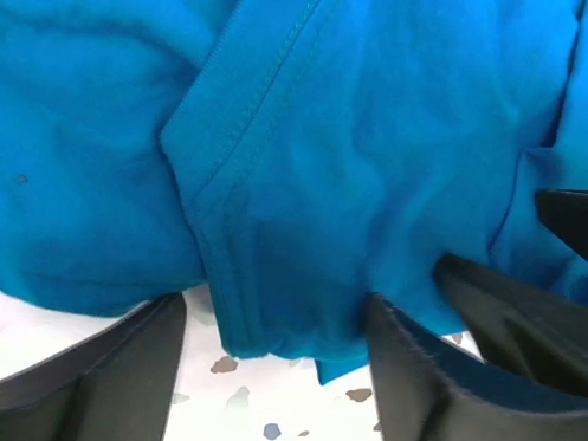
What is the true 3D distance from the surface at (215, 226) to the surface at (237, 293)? 22mm
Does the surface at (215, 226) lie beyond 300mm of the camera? Nope
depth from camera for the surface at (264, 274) 137mm
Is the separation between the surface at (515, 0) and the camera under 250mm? Yep
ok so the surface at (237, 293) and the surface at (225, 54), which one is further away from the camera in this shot The surface at (237, 293)
